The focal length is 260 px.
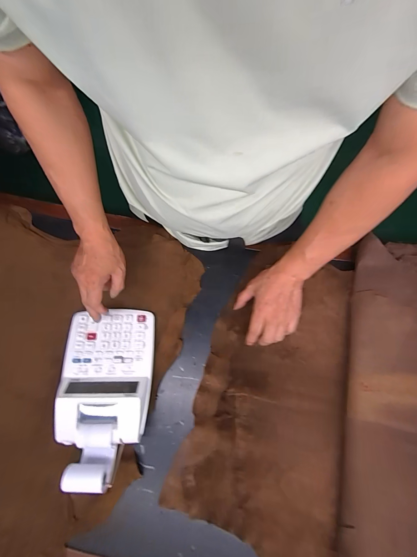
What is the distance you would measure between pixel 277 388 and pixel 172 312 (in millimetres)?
241

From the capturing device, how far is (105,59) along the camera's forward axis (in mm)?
185

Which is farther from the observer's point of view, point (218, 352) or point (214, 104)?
point (218, 352)

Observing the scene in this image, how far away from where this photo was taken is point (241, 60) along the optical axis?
0.597 ft

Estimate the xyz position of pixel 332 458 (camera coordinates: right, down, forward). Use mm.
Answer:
(207, 300, 437)

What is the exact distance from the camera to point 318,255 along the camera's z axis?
1.285 ft

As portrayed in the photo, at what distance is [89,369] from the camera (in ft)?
1.572

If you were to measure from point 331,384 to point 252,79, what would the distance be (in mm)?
467

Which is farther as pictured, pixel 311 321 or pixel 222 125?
pixel 311 321

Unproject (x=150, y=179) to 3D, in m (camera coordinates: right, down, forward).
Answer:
(-0.069, -0.118, 0.313)

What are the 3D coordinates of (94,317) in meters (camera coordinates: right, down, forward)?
(-0.203, 0.069, 0.467)

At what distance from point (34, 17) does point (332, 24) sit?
202mm

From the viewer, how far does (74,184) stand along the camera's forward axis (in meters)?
0.381

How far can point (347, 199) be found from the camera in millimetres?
326

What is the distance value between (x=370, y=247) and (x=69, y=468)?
63.5 cm

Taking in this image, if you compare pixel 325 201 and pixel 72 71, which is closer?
pixel 72 71

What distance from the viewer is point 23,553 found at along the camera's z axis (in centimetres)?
43.0

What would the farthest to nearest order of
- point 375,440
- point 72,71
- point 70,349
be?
point 70,349
point 375,440
point 72,71

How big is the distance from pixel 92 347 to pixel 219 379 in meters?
0.243

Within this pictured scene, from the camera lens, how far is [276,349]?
0.505 metres

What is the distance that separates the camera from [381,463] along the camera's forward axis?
411mm

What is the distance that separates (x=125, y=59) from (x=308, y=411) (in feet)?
1.730

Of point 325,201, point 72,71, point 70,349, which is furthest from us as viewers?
point 70,349
